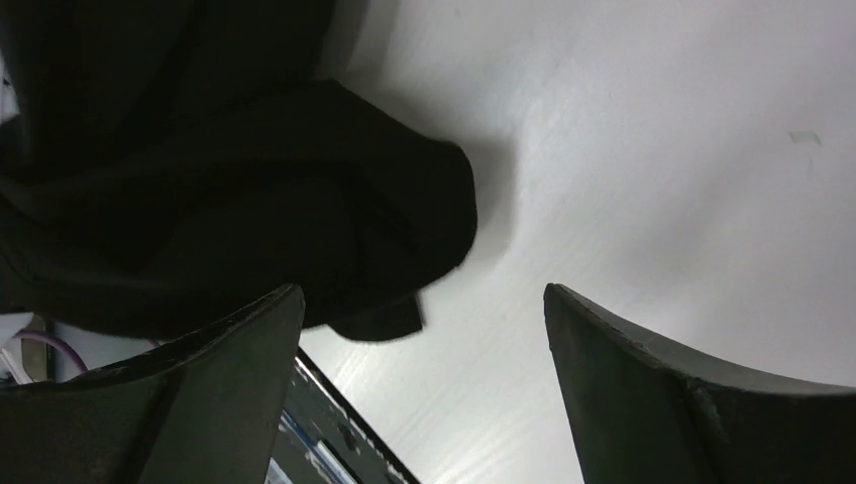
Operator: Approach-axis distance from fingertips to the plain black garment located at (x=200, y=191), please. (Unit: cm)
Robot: approximately 7.1 centimeters
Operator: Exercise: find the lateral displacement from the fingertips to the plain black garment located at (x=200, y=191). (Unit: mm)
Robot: left by 108 millimeters
